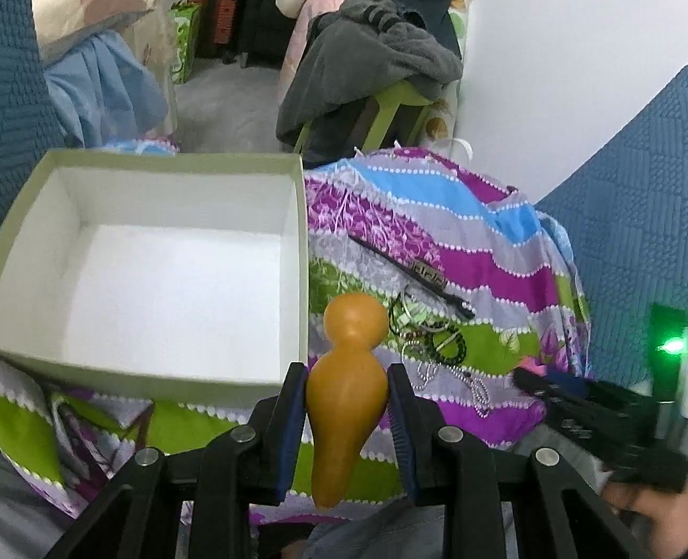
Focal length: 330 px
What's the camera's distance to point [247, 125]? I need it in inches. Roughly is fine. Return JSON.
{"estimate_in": 42}

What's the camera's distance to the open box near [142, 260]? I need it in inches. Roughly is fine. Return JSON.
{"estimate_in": 11}

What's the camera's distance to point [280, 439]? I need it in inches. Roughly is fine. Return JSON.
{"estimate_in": 3}

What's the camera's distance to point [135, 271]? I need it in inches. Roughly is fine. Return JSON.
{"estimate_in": 11}

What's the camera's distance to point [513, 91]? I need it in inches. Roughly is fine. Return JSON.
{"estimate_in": 24}

